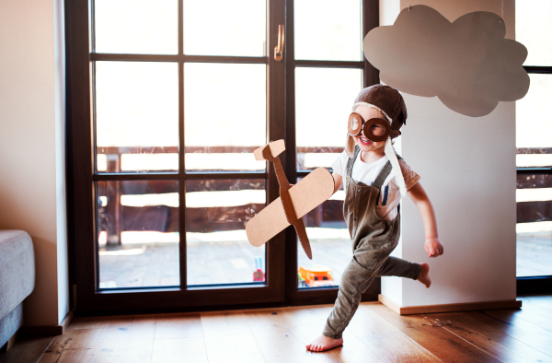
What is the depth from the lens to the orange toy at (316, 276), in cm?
186.7
